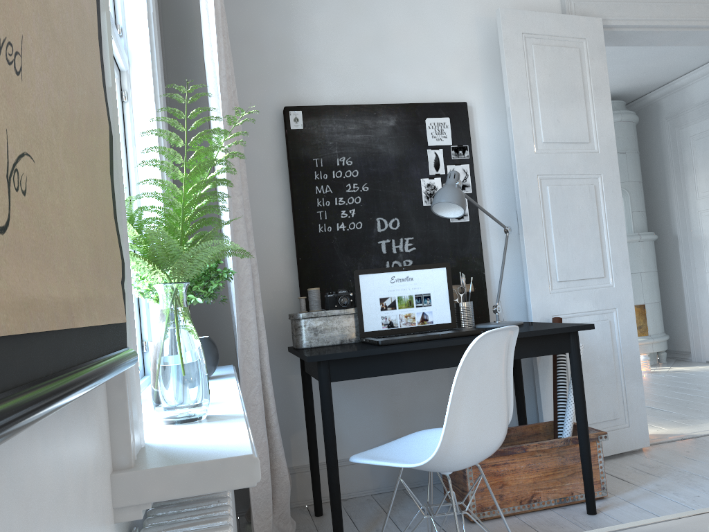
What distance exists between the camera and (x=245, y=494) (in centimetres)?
286

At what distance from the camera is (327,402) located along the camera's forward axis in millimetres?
2247

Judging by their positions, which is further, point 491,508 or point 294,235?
point 294,235

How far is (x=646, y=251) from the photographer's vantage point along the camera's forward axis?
6.17 metres

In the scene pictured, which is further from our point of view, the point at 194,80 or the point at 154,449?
the point at 194,80

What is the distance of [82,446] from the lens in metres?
0.65

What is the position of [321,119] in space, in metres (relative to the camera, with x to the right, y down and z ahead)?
(-0.16, -0.77, 3.00)

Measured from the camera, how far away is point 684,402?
172 inches

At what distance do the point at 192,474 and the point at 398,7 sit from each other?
9.62ft

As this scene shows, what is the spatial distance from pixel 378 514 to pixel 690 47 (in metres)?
4.80

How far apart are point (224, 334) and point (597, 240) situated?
1.97 metres

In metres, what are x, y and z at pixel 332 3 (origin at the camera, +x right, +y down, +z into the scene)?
(-0.11, -1.38, 3.11)

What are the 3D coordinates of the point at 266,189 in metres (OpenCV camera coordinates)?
(-0.43, -0.43, 2.98)

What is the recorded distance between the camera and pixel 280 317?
9.72ft

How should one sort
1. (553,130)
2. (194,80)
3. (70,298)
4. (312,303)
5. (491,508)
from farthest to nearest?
(553,130) > (194,80) > (312,303) > (491,508) > (70,298)

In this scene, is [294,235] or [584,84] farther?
[584,84]

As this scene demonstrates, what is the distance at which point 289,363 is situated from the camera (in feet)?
9.71

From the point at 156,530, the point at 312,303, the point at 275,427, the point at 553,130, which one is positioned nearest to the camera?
the point at 156,530

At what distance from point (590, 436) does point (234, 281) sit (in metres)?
1.64

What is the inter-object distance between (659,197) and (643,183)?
0.30 meters

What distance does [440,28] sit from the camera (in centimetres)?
323

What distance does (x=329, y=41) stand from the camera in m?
3.09

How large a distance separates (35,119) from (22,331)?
17 cm
